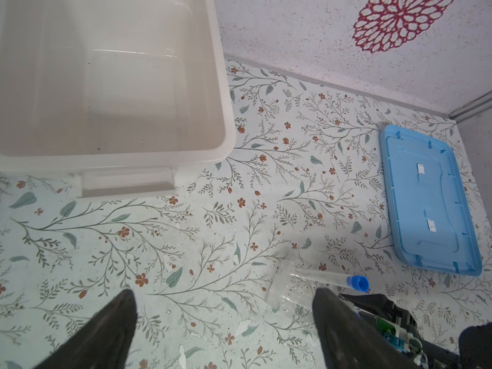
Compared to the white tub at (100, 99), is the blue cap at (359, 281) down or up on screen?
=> down
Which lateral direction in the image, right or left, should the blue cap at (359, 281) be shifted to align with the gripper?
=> left
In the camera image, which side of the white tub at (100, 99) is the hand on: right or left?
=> right
